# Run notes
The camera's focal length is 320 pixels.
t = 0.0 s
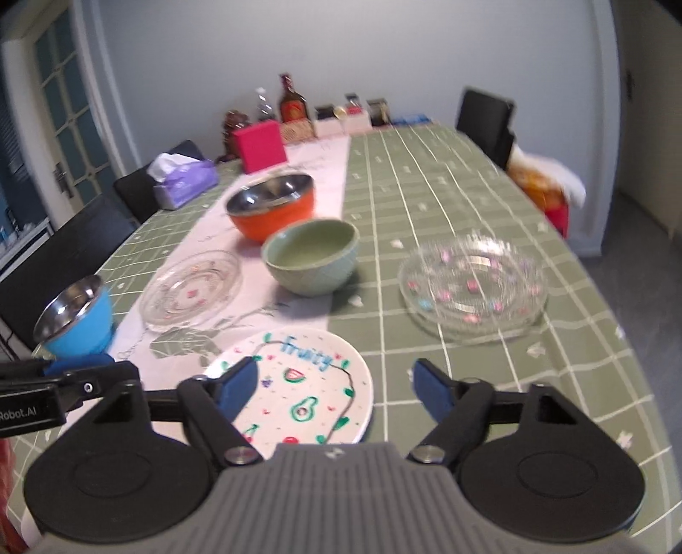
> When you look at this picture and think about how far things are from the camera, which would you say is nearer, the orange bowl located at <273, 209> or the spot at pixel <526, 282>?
spot at pixel <526, 282>
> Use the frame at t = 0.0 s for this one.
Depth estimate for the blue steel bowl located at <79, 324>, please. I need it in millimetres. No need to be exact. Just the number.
277
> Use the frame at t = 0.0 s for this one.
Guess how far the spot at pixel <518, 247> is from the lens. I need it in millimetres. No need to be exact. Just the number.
331
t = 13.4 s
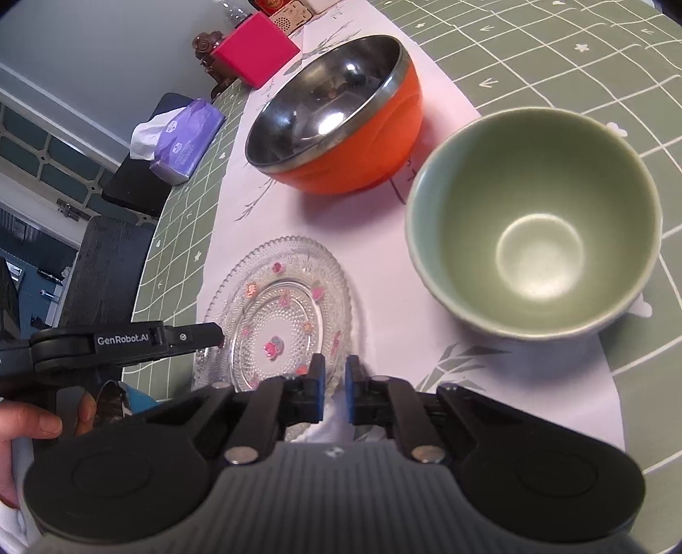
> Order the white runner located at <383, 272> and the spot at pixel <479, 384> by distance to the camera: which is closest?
spot at pixel <479, 384>
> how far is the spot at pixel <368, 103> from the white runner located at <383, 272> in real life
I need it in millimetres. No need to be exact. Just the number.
95
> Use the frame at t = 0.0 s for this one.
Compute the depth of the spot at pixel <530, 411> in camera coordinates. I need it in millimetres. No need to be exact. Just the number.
66
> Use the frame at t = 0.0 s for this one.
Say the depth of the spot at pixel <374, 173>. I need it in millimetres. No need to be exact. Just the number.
607
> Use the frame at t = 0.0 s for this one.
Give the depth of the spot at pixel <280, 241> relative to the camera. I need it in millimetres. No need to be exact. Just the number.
350
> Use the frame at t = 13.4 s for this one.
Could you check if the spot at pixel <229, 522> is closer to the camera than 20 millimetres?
no
